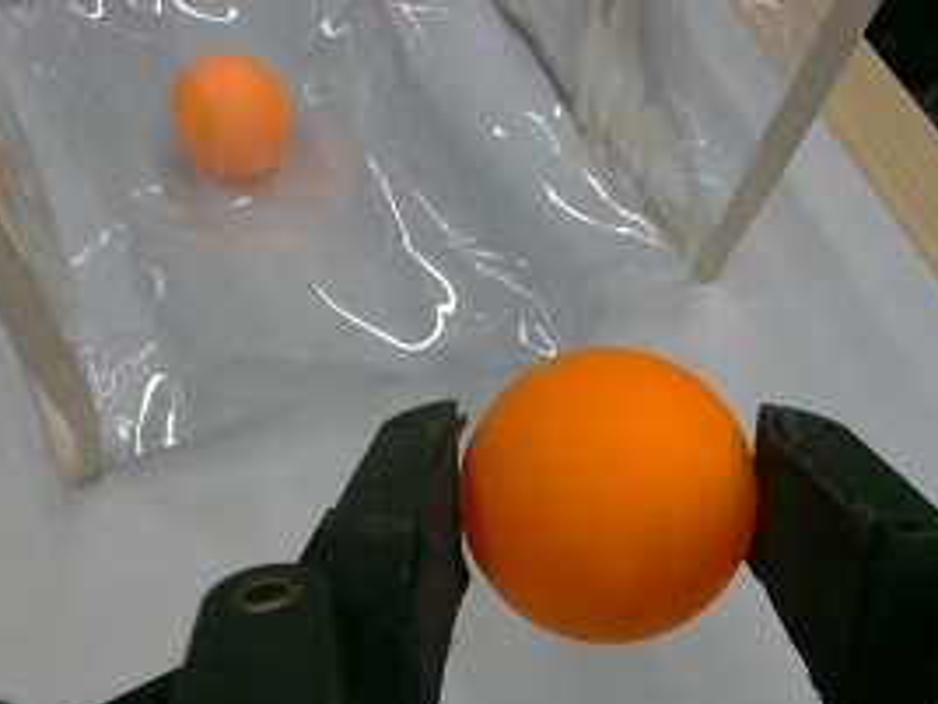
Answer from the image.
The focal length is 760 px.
[request] Would the orange ball at (229, 96) make it through a 7 cm-wide passage? Reply YES or NO.
[reply] YES.
[request] Find the depth of the orange ball at (229, 96). (in cm)
[reply] 25.3 cm.
